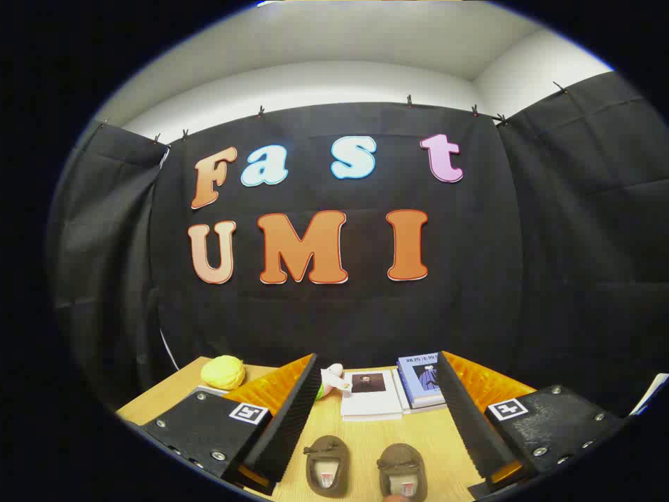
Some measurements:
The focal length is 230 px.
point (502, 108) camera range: 0.834 m
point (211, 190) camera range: 0.955 m
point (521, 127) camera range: 0.698 m
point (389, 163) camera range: 0.867 m
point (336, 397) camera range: 0.574 m
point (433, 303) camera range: 0.821 m
